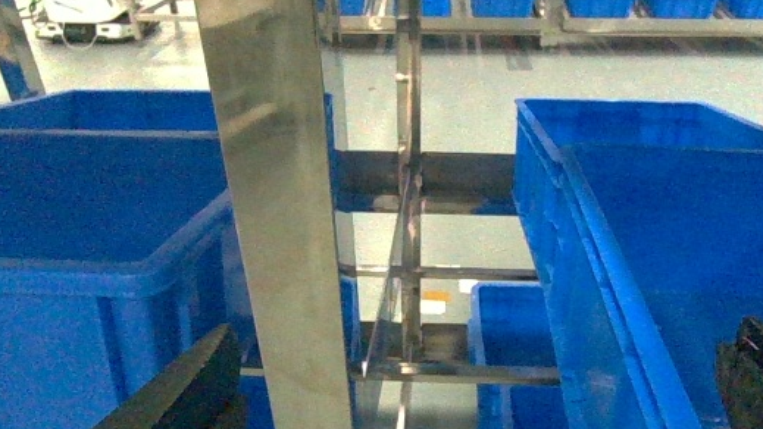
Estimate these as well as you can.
L/R offset from the jaws to the steel shelf post near x=268, y=197:
2.6 in to the left
the steel shelf post near x=268, y=197 forward offset from the jaw tips along the approach axis:
4.2 in
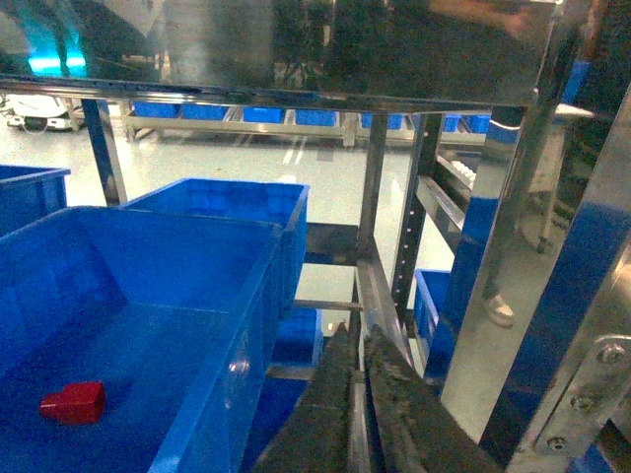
L/R offset from the jaws to the bolted bracket near x=592, y=385:
6.8 in to the right
the red block near x=74, y=402 forward offset from the jaw tips along the approach axis:
7.9 in
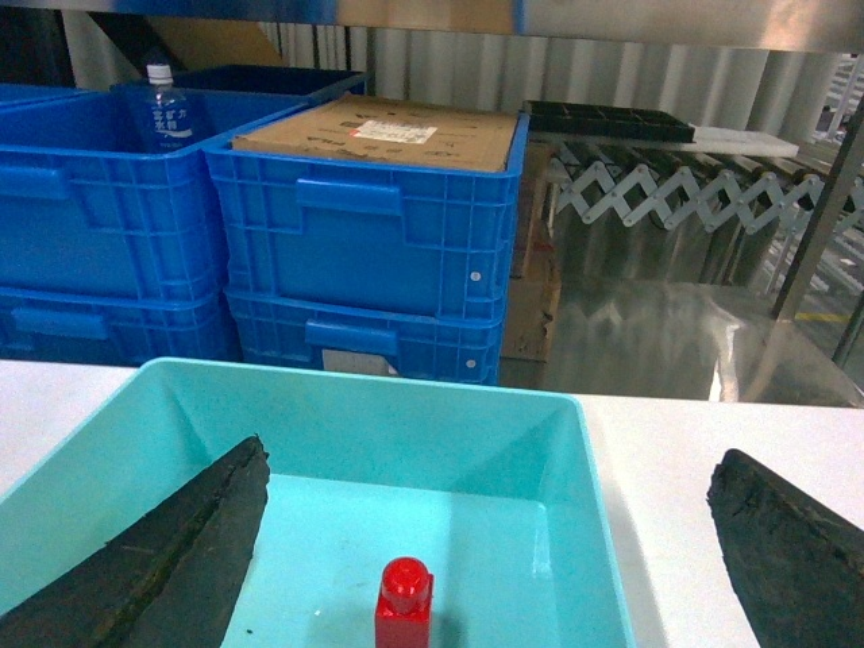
L/R offset from the jaws to the blue box near x=567, y=447:
3.0 in to the right
the blue box near x=567, y=447 forward offset from the jaw tips along the approach axis:
8.4 in
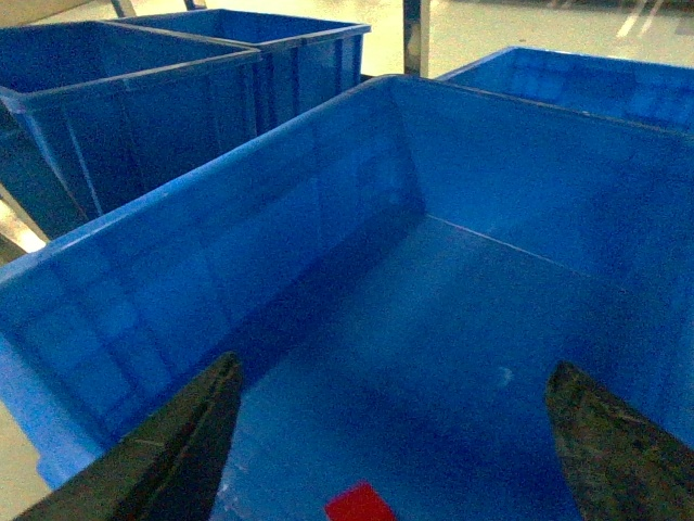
L/R offset from the jaws to the red block near x=358, y=505:
0.3 in to the left
the red block near x=358, y=505 forward offset from the jaw tips along the approach axis:
3.9 in
